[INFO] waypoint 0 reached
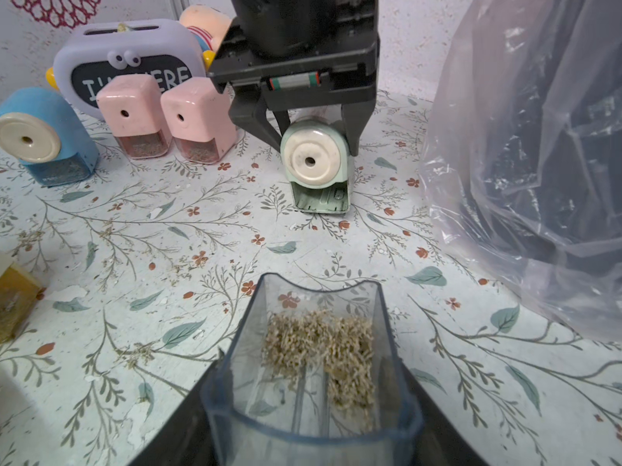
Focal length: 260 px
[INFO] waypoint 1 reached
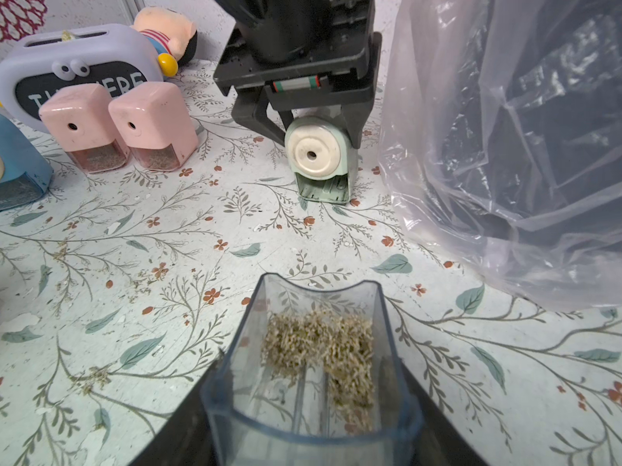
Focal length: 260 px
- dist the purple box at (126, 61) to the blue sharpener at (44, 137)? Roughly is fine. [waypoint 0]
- around 16 cm
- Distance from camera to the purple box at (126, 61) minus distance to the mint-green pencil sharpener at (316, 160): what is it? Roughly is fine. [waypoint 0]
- around 14 cm
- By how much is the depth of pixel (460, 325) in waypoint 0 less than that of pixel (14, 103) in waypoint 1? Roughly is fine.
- 13 cm
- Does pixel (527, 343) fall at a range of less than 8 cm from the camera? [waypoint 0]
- no
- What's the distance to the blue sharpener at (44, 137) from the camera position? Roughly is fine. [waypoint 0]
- around 27 cm
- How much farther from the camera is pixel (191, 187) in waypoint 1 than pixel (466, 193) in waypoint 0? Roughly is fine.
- 8 cm
